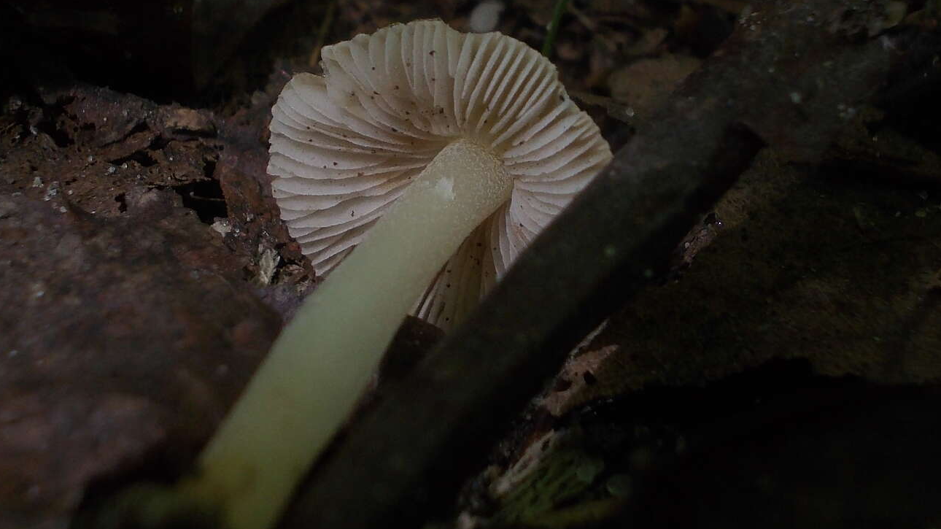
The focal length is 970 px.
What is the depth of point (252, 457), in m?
0.103
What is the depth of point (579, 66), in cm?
17.3
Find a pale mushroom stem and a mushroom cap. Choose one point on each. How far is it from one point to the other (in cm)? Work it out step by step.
Pale mushroom stem: at (343, 339), depth ≈ 11.6 cm
Mushroom cap: at (405, 133), depth ≈ 14.2 cm
Offset across the image ≈ 2.5 cm
Depth offset = 14.2 - 11.6 = 2.6 cm
Straight-line distance = √(offset across the image² + depth offset²) = √(2.5² + 2.6²) = 3.6 cm
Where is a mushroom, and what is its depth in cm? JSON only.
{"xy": [391, 226], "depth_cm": 13.2}
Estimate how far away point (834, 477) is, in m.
0.105
